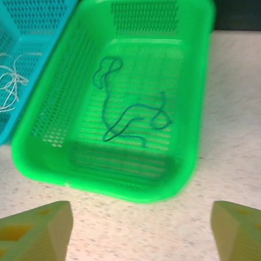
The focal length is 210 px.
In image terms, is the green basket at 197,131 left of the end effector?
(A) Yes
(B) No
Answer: B
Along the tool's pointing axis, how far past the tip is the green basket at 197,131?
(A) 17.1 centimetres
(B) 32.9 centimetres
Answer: A
